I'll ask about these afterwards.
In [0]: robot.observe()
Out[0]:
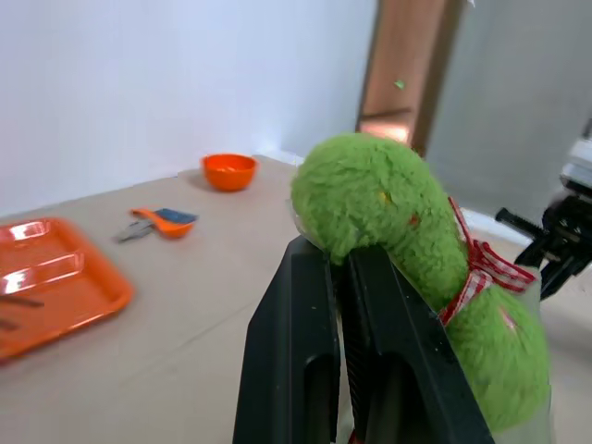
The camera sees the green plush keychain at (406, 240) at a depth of 3.5 in.
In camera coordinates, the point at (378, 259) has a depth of 3.2 in.
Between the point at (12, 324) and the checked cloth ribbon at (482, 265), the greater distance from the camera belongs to the point at (12, 324).
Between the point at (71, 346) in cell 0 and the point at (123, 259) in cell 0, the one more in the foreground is the point at (71, 346) in cell 0.
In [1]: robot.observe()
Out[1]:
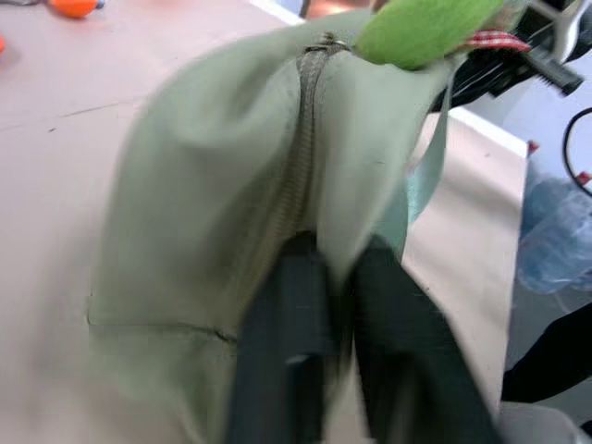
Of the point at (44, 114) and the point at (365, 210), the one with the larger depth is the point at (44, 114).
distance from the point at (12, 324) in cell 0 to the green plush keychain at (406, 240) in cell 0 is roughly 15.7 in
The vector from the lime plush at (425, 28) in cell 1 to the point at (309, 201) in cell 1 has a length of 2.0 in.
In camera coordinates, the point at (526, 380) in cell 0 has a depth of 3.5 in.
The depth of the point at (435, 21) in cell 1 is 3.5 in.
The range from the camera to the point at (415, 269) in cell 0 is 3.6 in.
